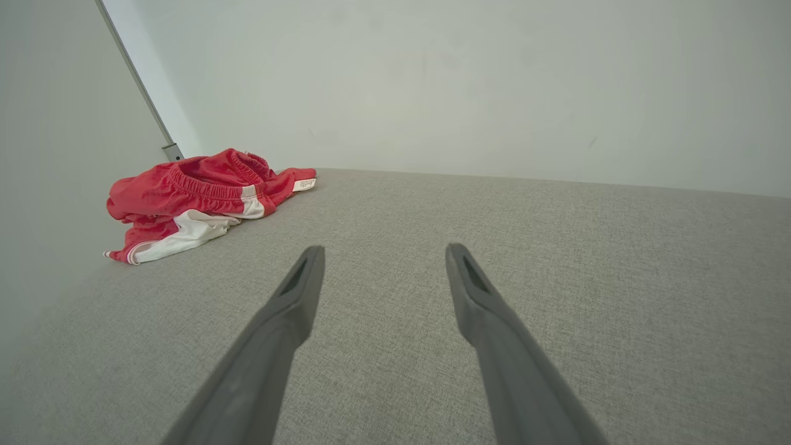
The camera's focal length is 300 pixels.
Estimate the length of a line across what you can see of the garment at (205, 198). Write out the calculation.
Actual span ≈ 10.9 cm
Endpoints: (192, 157), (218, 237)
Span in pixels = sqrt((218 - 192)^2 + (237 - 157)^2) = 84 px
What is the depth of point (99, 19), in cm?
73.2
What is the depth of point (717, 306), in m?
0.169
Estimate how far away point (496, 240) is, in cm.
25.8
